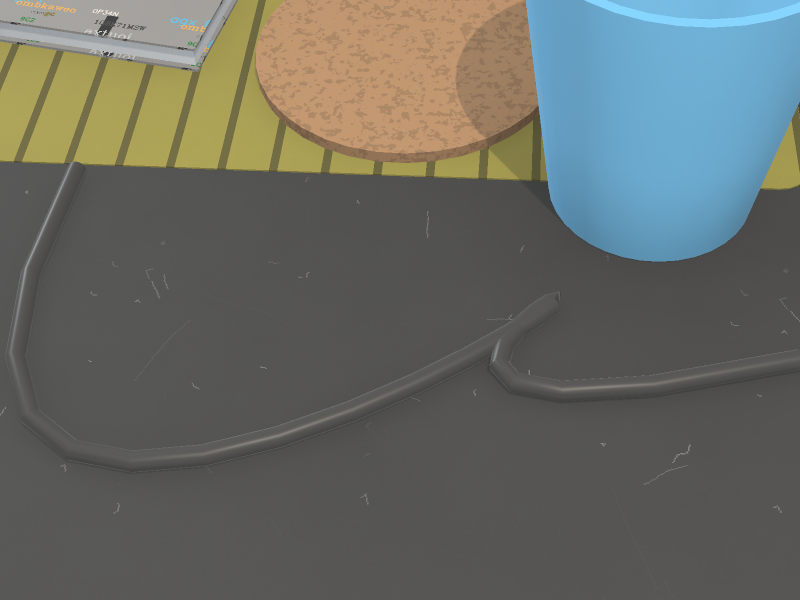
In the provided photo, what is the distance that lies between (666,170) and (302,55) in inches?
5.71

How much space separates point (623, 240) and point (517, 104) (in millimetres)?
68

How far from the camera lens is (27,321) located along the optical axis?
37.3 cm

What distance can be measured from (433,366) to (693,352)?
0.231 ft

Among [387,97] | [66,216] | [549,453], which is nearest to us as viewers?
[549,453]

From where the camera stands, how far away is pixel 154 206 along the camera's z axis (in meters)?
0.407

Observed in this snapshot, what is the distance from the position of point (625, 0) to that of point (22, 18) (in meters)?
0.201

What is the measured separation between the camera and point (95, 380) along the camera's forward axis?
0.364m

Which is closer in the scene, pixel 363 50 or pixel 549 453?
pixel 549 453

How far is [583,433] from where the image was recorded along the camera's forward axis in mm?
348

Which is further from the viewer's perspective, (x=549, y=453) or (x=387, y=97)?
(x=387, y=97)

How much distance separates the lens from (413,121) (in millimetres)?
421

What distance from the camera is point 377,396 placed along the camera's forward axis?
0.351 m

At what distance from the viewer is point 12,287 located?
38.7cm

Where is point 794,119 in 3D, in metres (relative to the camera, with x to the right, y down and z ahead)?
(0.123, -0.056, 0.423)

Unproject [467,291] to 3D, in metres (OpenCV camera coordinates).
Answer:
(0.019, -0.002, 0.381)

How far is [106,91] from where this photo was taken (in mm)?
441

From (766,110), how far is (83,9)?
0.771 feet

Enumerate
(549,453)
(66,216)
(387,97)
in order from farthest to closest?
(387,97), (66,216), (549,453)

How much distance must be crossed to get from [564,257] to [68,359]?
14.2cm

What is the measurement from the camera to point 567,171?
37.4 centimetres

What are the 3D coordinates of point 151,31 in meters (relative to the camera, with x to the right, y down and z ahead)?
(-0.082, -0.088, 0.446)

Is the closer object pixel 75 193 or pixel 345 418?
pixel 345 418
